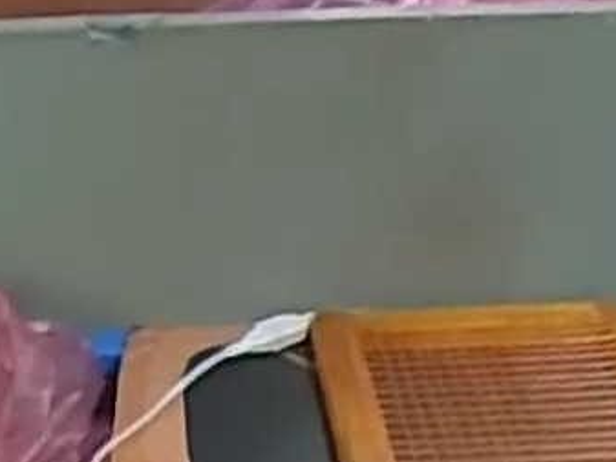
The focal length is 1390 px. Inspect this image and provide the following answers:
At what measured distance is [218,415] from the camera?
0.916 meters

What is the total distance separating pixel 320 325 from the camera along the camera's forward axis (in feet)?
3.258

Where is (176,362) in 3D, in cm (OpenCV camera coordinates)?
(-9.2, 9.2, 96.3)

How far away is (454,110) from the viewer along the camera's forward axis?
3.319ft

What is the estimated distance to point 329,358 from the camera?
0.969 meters

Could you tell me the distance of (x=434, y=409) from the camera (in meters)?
0.915

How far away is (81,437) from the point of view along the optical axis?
945mm

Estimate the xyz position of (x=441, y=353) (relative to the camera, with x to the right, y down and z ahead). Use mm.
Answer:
(90, 84, 968)

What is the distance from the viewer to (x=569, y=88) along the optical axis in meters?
1.012

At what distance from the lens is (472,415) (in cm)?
91.0

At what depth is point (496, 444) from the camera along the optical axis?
2.921ft
